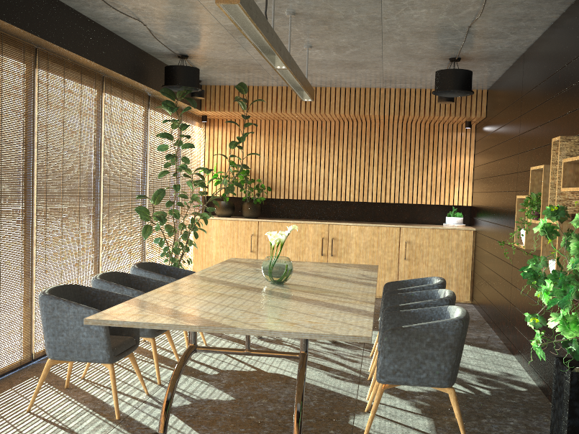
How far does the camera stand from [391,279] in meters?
10.9

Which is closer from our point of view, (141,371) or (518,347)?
(141,371)

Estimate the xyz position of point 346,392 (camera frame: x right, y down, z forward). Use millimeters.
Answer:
(508, 1573, 5666)

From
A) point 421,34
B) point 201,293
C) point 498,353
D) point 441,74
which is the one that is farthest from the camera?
point 441,74

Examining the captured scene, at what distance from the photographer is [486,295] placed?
30.2 ft

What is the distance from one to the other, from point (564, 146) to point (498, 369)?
2.80 m

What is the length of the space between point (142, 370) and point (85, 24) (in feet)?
11.6

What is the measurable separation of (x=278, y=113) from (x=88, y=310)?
20.9 ft

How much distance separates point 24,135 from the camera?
6.01 meters

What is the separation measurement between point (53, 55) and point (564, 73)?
489cm

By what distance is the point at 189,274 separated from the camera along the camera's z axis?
285 inches

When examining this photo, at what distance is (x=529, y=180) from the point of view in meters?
6.82

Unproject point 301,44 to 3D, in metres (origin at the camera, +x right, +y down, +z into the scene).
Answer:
(0.14, -2.01, 7.49)

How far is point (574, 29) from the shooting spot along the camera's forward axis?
17.7 feet

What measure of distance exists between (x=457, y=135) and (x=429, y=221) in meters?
1.61

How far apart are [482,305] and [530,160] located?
3.34 metres

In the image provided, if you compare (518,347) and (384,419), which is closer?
(384,419)

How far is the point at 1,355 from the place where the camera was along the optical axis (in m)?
5.78

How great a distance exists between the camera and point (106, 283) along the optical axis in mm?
5797

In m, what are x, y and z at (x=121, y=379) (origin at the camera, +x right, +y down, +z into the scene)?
(-1.54, 1.49, 5.88)

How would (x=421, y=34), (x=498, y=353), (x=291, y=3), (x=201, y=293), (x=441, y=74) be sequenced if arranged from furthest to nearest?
(x=441, y=74) → (x=498, y=353) → (x=421, y=34) → (x=291, y=3) → (x=201, y=293)

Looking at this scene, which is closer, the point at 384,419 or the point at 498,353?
the point at 384,419

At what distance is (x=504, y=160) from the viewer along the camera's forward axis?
829 cm
